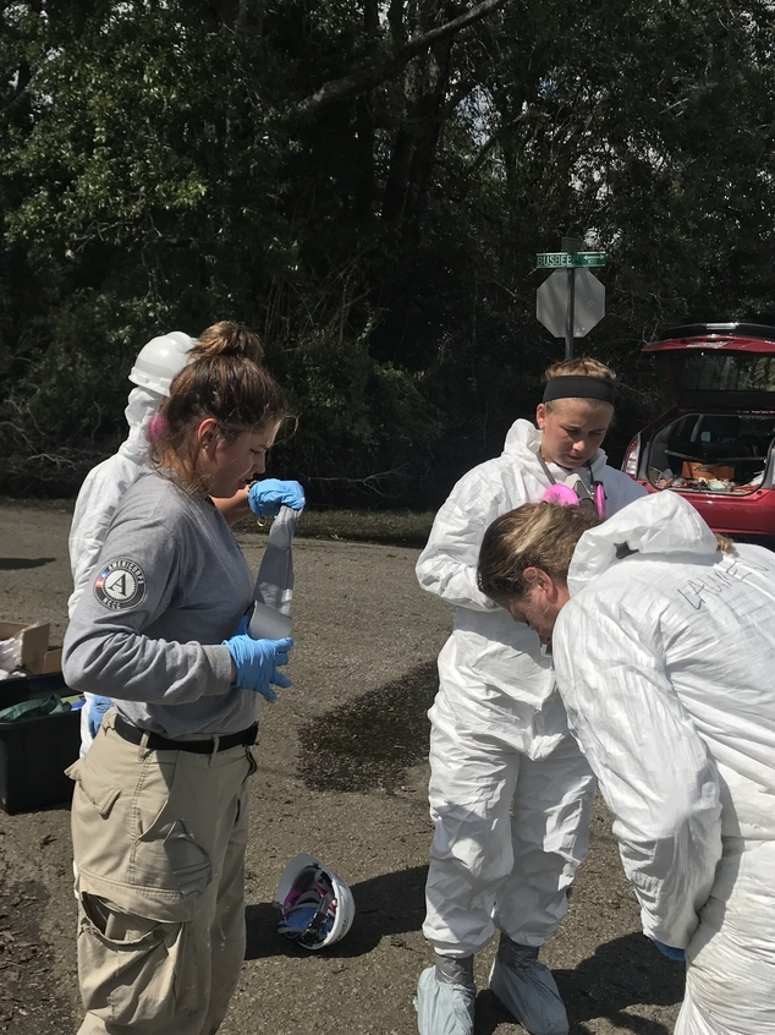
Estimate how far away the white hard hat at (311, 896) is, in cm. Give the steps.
Endpoints: (308, 853), (308, 949)
Real span ~ 31.1 cm
Apparent span = 949 - 853 = 96 px
Focal length ~ 1190 px
Distance = focal length * real span / apparent span = 1190 * 31.1 / 96 = 385.5 cm
